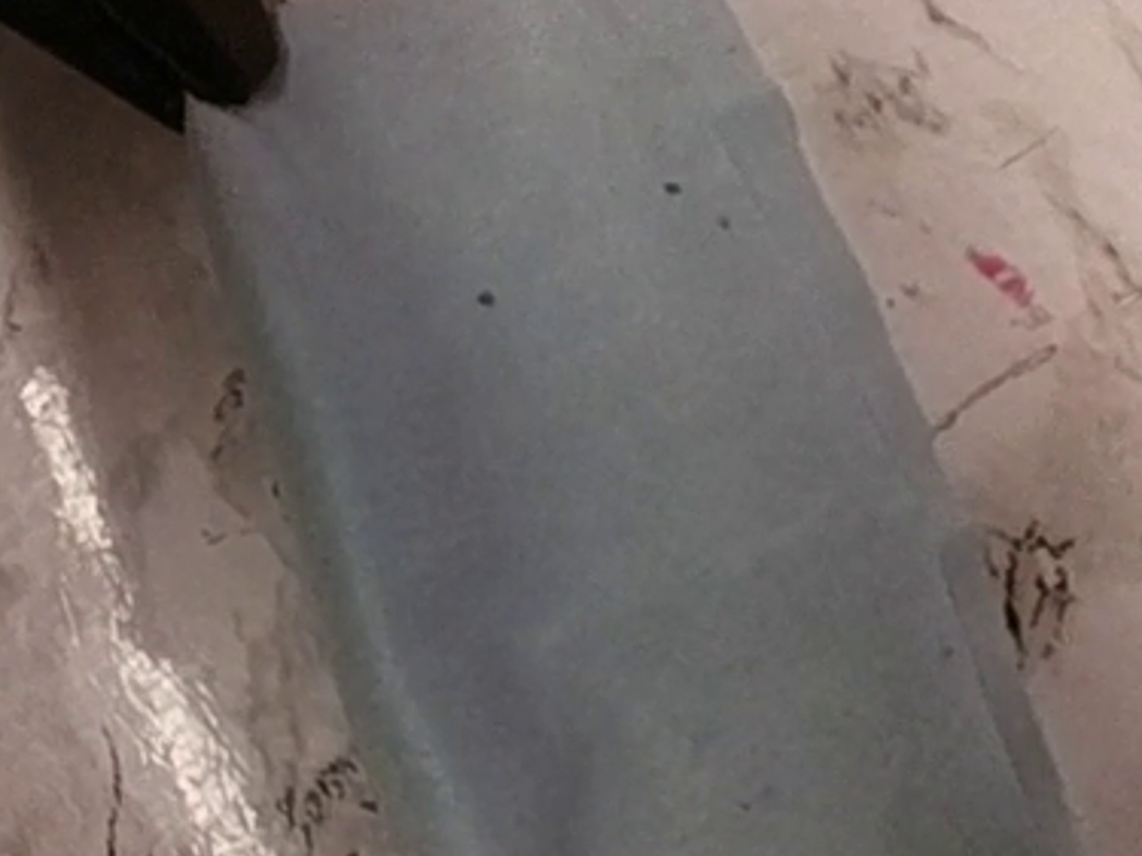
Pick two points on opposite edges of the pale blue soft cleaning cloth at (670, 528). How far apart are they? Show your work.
Real size ≈ 6.5 cm
Endpoints: (336, 653), (927, 434)
Size in pixels = √((927 - 336)² + (653 - 434)²) = 630 px
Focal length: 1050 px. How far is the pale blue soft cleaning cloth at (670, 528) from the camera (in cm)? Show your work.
Distance = focal length · real size / size in pixels = 1050 · 6.5 / 630 = 10.8 cm
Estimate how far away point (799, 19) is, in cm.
11.7
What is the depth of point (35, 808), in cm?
10.0
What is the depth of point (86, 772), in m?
0.101
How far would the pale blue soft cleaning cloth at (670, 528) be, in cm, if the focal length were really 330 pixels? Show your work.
Distance = focal length · real size / size in pixels = 330 · 6.5 / 630 = 3.4 cm
